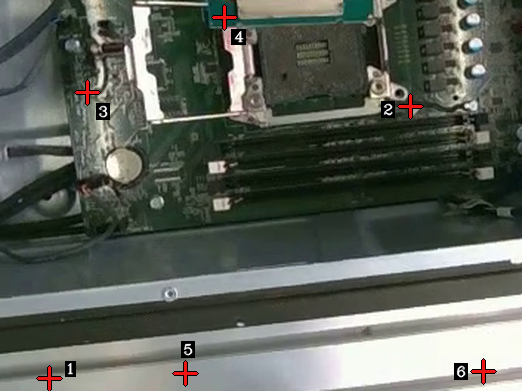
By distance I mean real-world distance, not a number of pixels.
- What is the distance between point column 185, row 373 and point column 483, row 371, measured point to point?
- ~7.5 inches
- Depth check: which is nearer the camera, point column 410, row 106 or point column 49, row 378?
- point column 410, row 106
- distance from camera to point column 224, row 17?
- ~6.5 inches
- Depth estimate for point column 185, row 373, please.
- ~15.1 inches
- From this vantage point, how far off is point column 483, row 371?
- ~14.5 inches
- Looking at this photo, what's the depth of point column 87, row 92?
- ~13.5 inches
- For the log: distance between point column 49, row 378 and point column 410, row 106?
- ~11.0 inches
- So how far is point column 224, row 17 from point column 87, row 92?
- ~7.8 inches
